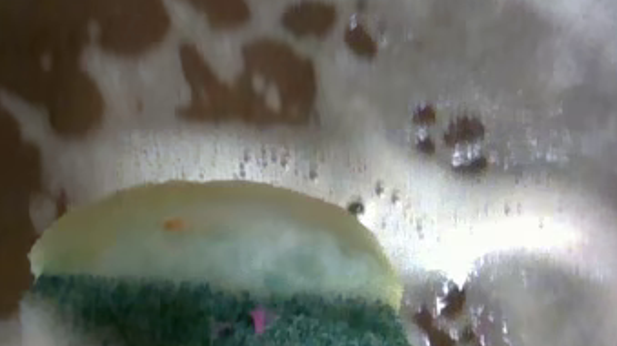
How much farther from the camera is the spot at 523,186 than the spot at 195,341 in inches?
3.2 inches
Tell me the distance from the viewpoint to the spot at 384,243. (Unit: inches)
5.8 inches
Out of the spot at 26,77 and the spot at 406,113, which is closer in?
the spot at 26,77
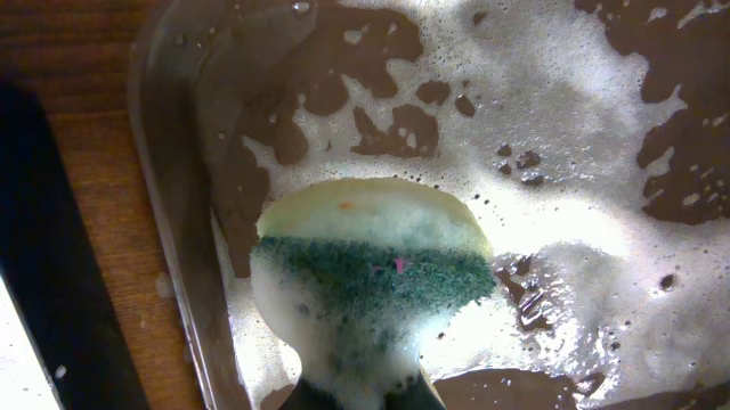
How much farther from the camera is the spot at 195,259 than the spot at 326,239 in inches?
2.6 inches
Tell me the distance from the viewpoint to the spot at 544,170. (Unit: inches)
5.5 inches
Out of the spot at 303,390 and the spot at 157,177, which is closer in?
the spot at 303,390
